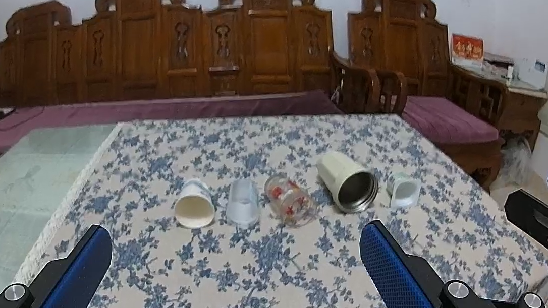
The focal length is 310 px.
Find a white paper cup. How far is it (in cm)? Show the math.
Position in the image: (193, 206)
Opposite edges: (175, 203), (212, 203)
Apparent size = 212 - 175 = 37 px
Actual size: about 6.4 cm
Distance = focal length * actual size / apparent size = 310 * 6.4 / 37 = 53.6 cm
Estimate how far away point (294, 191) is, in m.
0.531
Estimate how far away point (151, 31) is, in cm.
157.3
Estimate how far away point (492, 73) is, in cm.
138.7
